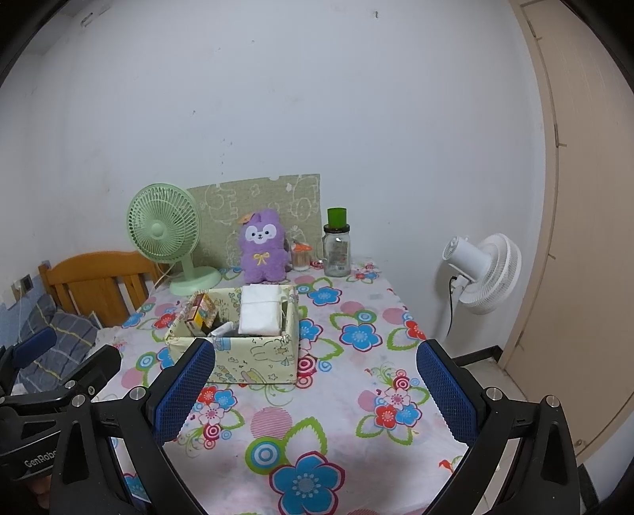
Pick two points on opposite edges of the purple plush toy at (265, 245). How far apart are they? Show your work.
Physical size ≈ 12.2 cm
Edge pixels: (241, 248), (283, 244)
Size in pixels = sqrt((283 - 241)^2 + (248 - 244)^2) = 42 px
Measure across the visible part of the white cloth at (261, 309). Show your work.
Physical size ≈ 6.8 cm
Edge pixels: (241, 308), (281, 310)
Size in pixels = sqrt((281 - 241)^2 + (310 - 308)^2) = 40 px
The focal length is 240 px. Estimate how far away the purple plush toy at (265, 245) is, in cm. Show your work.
Distance from the camera = focal length * physical size / size in pixels = 240 * 12.2 / 42 = 69.7 cm
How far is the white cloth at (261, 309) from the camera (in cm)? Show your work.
Distance from the camera = focal length * physical size / size in pixels = 240 * 6.8 / 40 = 40.8 cm
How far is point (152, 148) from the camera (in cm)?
60.5
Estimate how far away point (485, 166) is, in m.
0.708
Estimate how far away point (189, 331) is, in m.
0.372
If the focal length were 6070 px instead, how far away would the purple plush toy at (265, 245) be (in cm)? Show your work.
Distance from the camera = focal length * physical size / size in pixels = 6070 * 12.2 / 42 = 1763.2 cm
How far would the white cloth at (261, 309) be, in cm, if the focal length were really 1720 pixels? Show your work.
Distance from the camera = focal length * physical size / size in pixels = 1720 * 6.8 / 40 = 292.4 cm
